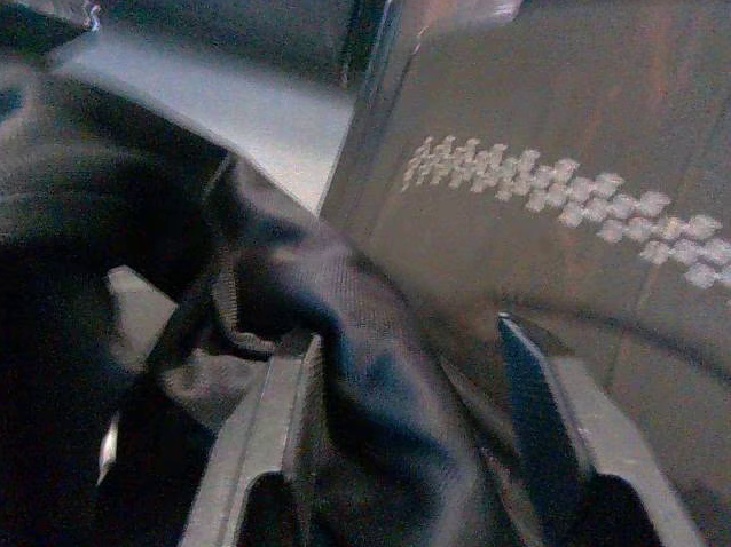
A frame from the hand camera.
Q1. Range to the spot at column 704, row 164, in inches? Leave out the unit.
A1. 7.3

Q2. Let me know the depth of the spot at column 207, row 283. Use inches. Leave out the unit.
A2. 4.8

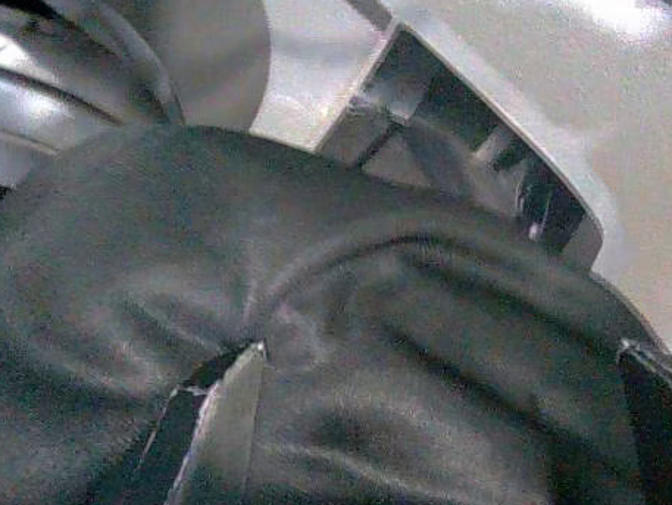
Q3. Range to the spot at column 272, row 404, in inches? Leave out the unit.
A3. 4.3

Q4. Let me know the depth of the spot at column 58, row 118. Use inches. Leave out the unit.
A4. 13.4

